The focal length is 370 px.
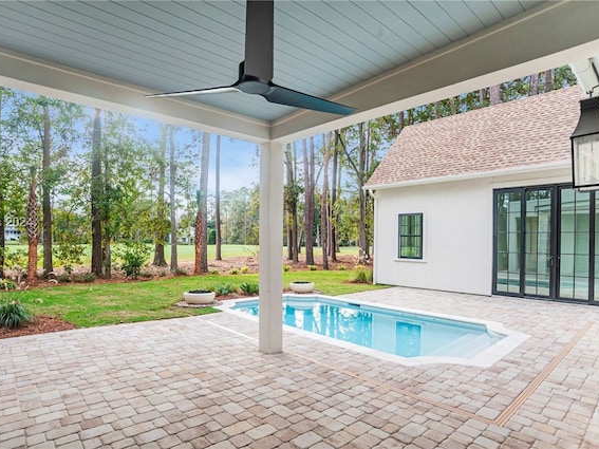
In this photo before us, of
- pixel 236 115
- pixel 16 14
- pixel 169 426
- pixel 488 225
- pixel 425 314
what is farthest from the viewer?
pixel 488 225

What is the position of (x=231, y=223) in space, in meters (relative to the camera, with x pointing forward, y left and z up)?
(15.80, 2.94, 0.05)

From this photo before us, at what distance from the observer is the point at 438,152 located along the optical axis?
431 inches

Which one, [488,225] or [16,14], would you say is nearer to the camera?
[16,14]

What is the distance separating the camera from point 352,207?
17.7 metres

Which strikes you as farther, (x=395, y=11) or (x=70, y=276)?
(x=70, y=276)

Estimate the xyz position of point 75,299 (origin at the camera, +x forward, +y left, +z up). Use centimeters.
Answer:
(831, 517, -173)

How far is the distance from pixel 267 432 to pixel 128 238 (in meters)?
10.1

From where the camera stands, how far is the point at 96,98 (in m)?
3.30

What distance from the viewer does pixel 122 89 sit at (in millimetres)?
3447

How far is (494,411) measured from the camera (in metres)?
3.24

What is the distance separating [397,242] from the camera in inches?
430

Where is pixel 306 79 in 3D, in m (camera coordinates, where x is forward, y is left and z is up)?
(3.43, -0.07, 1.36)

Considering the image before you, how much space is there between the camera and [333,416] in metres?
3.08

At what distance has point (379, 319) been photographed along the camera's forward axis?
24.4 feet

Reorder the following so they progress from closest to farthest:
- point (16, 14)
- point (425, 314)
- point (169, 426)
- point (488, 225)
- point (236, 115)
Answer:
point (16, 14) < point (169, 426) < point (236, 115) < point (425, 314) < point (488, 225)

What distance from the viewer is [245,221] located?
1591 centimetres

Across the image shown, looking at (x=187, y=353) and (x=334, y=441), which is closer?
(x=334, y=441)

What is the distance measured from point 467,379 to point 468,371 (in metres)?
0.29

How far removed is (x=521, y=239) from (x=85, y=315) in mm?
9520

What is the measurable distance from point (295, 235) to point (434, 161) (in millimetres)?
7622

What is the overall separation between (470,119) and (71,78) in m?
11.3

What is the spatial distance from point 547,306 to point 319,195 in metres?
11.8
